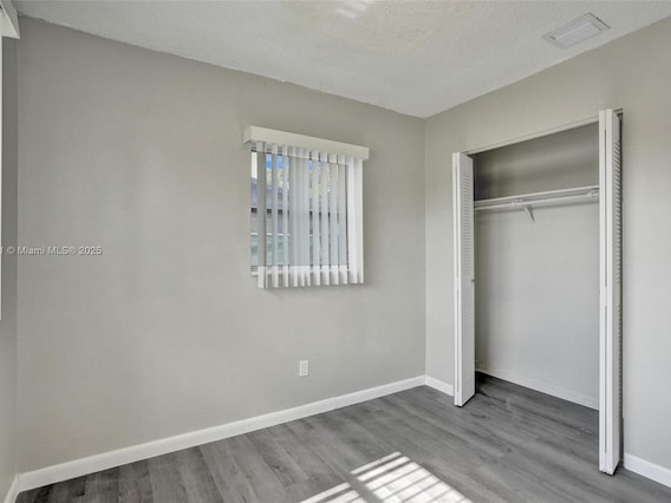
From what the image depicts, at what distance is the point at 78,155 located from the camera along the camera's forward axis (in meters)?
2.17

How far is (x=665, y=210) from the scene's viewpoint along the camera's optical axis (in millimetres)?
2161

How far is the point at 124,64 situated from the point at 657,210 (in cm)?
331

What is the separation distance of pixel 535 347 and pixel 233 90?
3.46m

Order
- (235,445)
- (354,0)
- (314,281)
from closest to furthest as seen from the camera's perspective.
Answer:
(354,0) < (235,445) < (314,281)

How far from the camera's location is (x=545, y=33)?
90.1 inches

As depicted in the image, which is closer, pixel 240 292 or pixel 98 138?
pixel 98 138

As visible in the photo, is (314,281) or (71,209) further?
(314,281)

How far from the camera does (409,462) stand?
2.34 m

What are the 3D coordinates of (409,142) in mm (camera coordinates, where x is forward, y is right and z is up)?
(3615, 708, 1053)

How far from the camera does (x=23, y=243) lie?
2.02 meters

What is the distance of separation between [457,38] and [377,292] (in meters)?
2.03

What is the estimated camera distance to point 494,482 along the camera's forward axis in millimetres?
2124

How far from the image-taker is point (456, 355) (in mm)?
3116

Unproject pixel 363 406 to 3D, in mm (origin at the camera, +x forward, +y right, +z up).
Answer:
(3163, 231, -1315)

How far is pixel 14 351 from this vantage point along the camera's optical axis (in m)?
1.98

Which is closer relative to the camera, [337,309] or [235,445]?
[235,445]

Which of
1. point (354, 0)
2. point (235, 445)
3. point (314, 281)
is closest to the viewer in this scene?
point (354, 0)

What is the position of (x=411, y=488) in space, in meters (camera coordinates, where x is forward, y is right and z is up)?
(2.07, 0.42, -1.31)

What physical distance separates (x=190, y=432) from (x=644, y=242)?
3.07m

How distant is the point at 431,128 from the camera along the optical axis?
3659mm

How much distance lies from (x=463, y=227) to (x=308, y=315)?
1486 mm

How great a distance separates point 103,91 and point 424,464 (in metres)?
3.01
